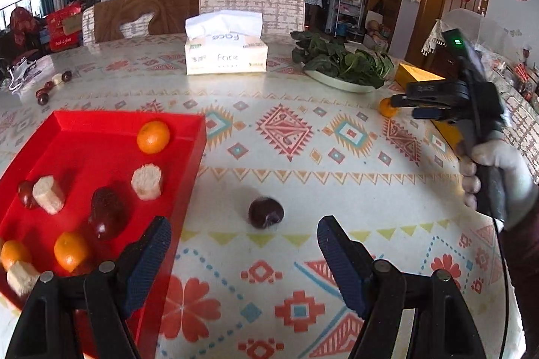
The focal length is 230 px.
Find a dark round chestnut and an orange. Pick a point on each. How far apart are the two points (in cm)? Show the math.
Dark round chestnut: at (265, 212), depth ≈ 17.7 cm
Orange: at (154, 134), depth ≈ 22.2 cm
Difference across the image ≈ 12.6 cm
Depth difference = 22.2 - 17.7 = 4.5 cm
Straight-line distance = √(difference across the image² + depth difference²) = √(12.6² + 4.5²) = 13.4 cm
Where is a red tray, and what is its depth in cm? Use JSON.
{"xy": [90, 151], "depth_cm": 23.6}
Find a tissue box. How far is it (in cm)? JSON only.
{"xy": [221, 53], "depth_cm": 35.3}
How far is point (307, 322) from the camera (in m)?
0.132
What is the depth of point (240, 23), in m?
0.356
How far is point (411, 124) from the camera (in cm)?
32.1
